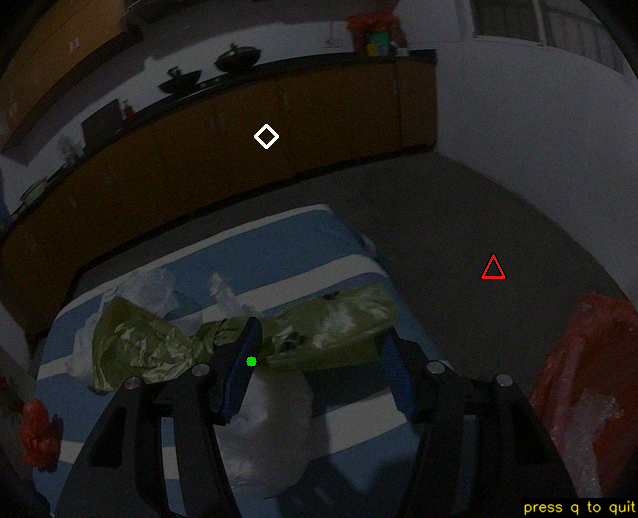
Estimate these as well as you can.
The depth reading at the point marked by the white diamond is 128.5 cm.
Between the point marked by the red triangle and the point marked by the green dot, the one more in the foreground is the point marked by the green dot.
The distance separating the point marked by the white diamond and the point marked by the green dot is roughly 144.1 cm.
